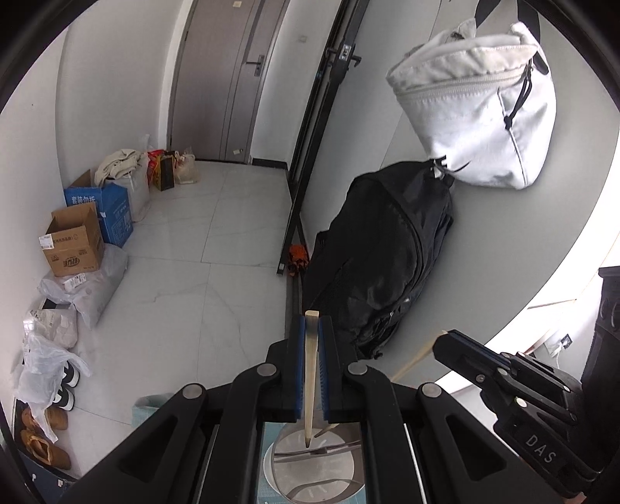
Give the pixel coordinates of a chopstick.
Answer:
[310, 372]

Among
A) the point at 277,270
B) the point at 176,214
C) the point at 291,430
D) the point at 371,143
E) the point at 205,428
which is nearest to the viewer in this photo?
the point at 205,428

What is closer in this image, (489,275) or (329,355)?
(329,355)

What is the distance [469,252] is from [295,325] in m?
0.353

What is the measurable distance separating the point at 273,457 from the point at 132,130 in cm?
195.4

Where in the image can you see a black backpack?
(379, 263)

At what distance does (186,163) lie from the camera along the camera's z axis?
151.4cm

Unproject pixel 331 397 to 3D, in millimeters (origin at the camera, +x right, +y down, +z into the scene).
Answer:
(7, 42, 67)

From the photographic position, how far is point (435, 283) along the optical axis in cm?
40.2

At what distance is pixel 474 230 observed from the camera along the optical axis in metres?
0.321

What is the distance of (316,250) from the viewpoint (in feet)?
2.068

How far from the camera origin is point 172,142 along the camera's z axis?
180.9 centimetres

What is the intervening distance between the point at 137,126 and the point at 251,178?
1.085 m

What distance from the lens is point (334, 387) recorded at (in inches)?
2.77

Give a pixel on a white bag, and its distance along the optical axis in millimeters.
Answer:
[480, 108], 155 millimeters

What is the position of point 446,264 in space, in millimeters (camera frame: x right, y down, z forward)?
(247, 0, 378)

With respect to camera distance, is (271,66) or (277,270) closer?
(277,270)

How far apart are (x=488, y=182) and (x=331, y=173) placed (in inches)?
31.25

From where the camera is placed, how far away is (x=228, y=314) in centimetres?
90.5

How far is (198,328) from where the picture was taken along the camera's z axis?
32.20 inches

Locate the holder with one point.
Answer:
(310,465)
